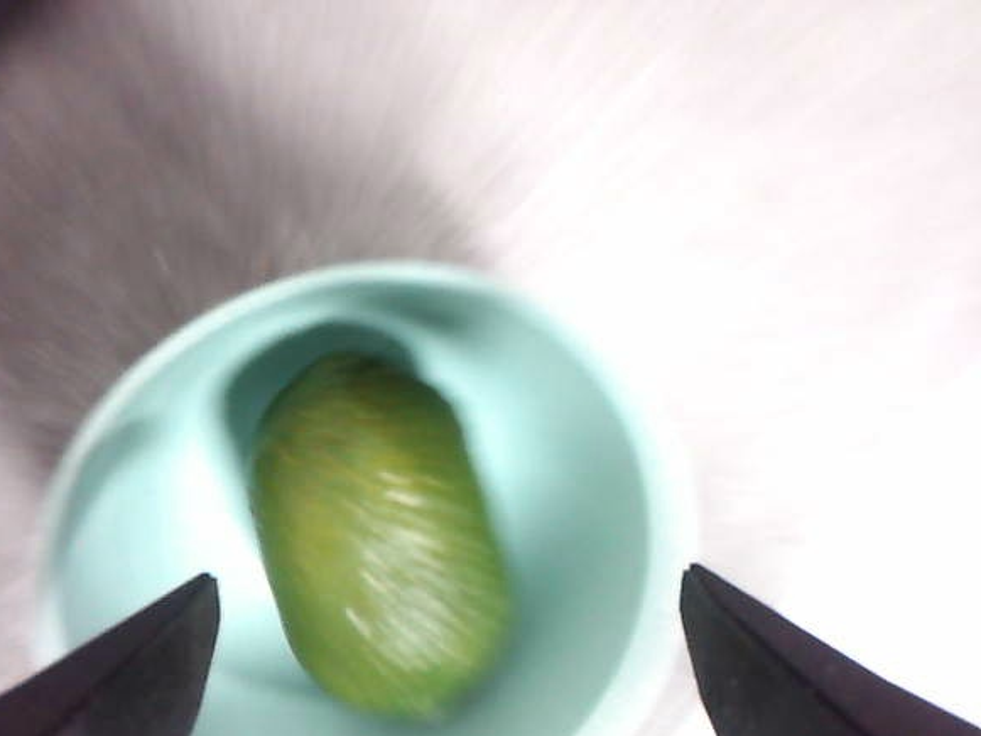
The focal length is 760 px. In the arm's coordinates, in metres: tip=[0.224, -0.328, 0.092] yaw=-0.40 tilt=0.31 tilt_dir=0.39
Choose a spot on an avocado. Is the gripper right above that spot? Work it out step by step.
Avocado: pixel (379, 544)
Going straight down, the gripper lands at: (427, 538)
Error right in the image ≈ -0.009 m
Error up in the image ≈ -0.001 m
Image right, in the arm's axes = (cos(yaw), sin(yaw)) = (cos(-0.40), sin(-0.40)) = (0.921, -0.389)
Image up, in the arm's axes = (-sin(yaw), cos(yaw)) = (0.389, 0.921)
Move = error right × image right + error up × image up = -0.009 × (0.921, -0.389) + (-0.001) × (0.389, 0.921) = (-0.009, 0.003) m
Target = tip + move = (0.224, -0.328) + (-0.009, 0.003) = (0.215, -0.325) m
Length of the move = √((-0.009)² + 0.003²) = 0.009 m
Lined up (within 0.02 m)? 0.009 < 0.02, so yes
